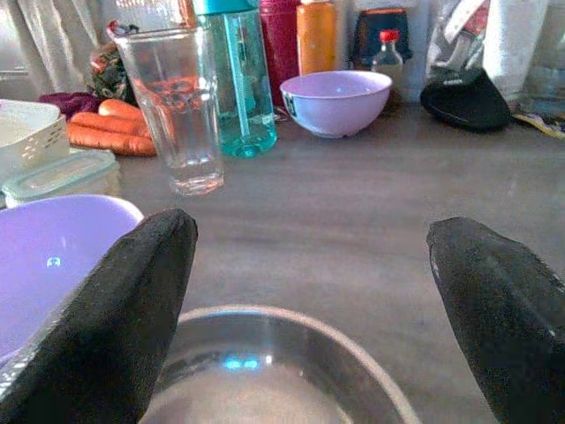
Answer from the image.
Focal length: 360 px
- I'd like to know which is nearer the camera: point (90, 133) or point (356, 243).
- Point (356, 243)
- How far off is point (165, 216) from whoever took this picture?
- About 87 millimeters
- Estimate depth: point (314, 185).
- About 355 millimeters
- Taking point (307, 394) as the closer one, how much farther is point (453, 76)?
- About 260 millimeters
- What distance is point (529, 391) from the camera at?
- About 62 millimeters
